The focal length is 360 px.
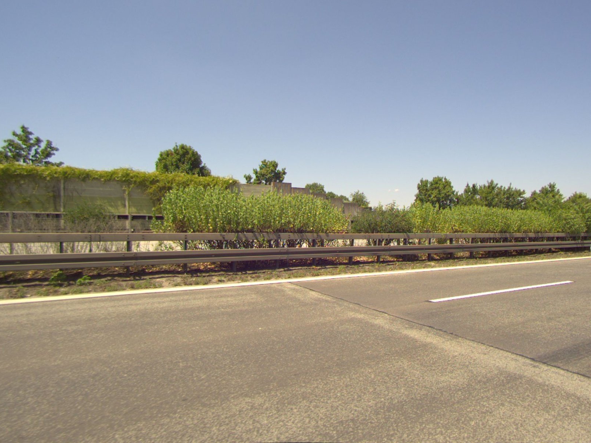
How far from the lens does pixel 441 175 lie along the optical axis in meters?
50.7

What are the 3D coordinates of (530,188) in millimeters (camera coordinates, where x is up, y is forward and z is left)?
(5498, 62741, -41000)

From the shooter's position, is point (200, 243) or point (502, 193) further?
point (502, 193)

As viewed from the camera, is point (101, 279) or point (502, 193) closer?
point (101, 279)

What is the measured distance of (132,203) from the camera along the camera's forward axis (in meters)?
27.3

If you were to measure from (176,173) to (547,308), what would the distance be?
27194 mm

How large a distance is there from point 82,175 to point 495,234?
25869 mm

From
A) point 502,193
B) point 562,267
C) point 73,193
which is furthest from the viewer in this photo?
point 502,193

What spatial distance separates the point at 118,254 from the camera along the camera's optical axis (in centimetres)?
820

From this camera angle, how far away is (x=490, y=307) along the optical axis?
21.5ft

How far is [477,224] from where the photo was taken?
1573 cm

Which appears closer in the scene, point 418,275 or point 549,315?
point 549,315

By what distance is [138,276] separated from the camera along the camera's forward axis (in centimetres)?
872

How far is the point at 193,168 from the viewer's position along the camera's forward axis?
33.3 m

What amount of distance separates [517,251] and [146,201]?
2455cm

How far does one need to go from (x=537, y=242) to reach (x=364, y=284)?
43.6 feet

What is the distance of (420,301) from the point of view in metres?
7.08

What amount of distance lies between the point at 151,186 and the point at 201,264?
783 inches

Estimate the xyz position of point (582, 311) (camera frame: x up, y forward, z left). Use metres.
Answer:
(-1.53, 6.33, -5.07)

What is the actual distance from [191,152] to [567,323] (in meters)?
31.2

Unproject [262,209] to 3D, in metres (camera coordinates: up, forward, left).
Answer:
(0.33, 10.57, 0.96)

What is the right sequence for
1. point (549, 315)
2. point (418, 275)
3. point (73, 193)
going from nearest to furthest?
point (549, 315) → point (418, 275) → point (73, 193)

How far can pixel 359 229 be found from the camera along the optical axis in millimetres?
13611
